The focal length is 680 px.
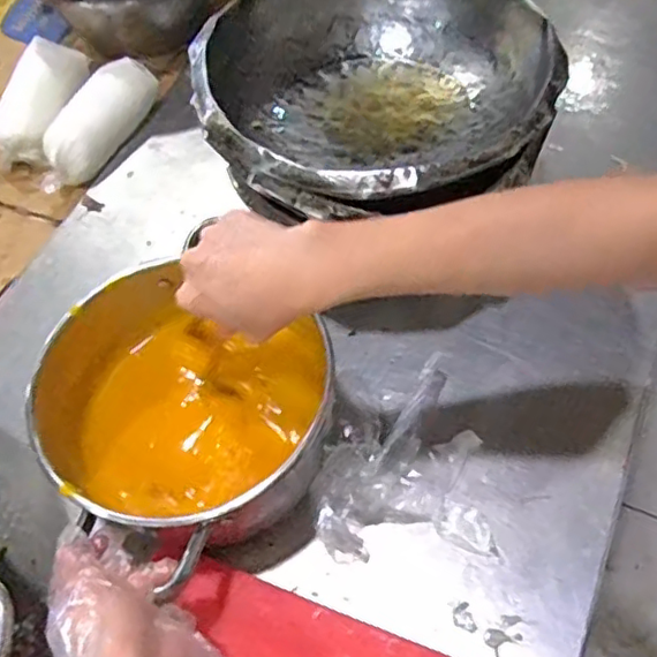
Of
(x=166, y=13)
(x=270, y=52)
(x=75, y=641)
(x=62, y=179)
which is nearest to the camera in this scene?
(x=75, y=641)

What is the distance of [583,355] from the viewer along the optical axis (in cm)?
59.7

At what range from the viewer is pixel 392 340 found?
0.618 meters

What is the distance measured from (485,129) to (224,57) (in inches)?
9.03

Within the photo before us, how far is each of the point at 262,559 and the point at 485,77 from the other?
1.499 feet

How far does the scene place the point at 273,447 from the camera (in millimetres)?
529

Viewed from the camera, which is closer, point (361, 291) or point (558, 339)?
point (361, 291)

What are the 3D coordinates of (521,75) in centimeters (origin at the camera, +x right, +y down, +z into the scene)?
(16.7, -21.8, 58.5)

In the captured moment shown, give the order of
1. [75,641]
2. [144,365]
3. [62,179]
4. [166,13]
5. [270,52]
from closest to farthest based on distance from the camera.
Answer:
1. [75,641]
2. [144,365]
3. [270,52]
4. [62,179]
5. [166,13]

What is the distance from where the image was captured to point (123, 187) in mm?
747

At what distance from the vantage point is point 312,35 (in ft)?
2.113

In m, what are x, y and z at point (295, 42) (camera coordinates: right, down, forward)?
(-0.030, -0.263, 0.635)

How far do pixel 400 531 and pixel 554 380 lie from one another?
0.637 feet

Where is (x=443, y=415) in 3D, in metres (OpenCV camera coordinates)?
(0.096, 0.073, 0.563)

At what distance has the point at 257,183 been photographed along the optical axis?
1.640 feet

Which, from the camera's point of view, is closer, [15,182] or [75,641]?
[75,641]

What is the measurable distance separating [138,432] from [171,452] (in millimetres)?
30

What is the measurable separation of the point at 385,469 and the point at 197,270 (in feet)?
0.703

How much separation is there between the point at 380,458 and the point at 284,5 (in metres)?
0.409

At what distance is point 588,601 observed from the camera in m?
0.480

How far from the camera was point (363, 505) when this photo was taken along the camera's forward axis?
506mm

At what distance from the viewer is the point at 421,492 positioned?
0.536 meters

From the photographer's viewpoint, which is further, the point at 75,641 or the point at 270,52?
the point at 270,52
